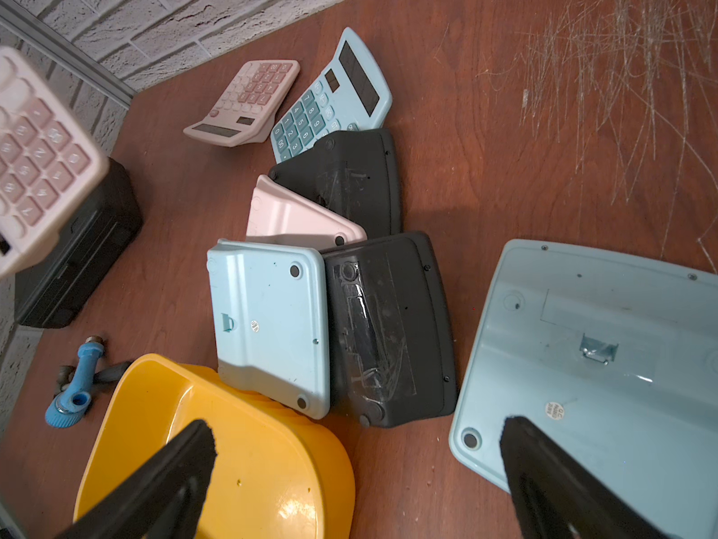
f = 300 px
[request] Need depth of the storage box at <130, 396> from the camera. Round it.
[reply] 28 cm
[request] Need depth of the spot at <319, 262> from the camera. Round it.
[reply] 20 cm
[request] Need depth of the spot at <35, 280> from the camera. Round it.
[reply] 45 cm
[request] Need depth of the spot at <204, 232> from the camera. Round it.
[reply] 40 cm
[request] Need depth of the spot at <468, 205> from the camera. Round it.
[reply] 24 cm
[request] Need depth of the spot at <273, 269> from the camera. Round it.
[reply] 22 cm
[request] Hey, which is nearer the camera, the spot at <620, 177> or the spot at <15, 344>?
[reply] The spot at <620, 177>
